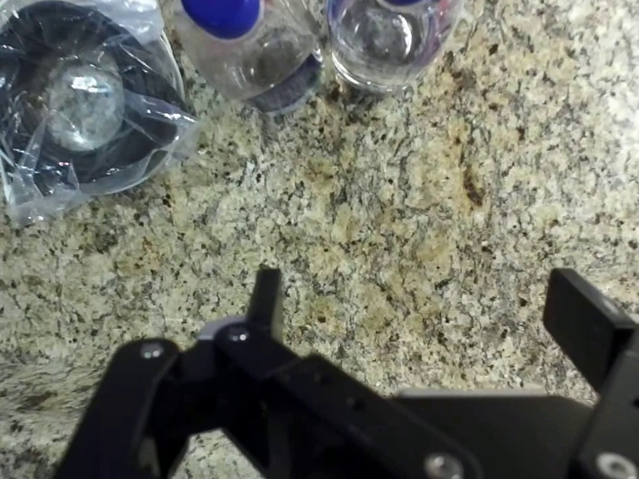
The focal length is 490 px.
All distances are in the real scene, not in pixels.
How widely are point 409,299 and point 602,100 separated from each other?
0.687 ft

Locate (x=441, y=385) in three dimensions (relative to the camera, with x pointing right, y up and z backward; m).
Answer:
(0.102, -0.123, -0.407)

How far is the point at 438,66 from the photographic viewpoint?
14.33 inches

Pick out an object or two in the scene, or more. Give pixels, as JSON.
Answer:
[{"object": "clear bag", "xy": [47, 197]}]

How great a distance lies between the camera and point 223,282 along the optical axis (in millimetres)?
400

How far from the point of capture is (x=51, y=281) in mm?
406

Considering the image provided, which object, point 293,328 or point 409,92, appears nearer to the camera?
point 409,92

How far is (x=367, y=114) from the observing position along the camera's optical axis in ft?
1.224

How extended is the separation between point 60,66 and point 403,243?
0.969 feet

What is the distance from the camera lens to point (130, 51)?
35.0 centimetres

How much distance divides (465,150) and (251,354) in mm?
310

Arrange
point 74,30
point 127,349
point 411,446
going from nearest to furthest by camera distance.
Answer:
1. point 411,446
2. point 127,349
3. point 74,30

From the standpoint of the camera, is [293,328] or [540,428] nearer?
[540,428]

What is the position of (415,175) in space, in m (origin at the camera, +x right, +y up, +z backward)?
(0.074, 0.050, -0.380)

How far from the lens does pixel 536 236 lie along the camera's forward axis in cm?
38.4

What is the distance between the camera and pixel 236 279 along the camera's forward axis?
0.400 meters

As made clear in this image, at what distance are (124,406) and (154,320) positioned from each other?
0.334m

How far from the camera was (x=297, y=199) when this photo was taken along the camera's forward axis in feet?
1.268
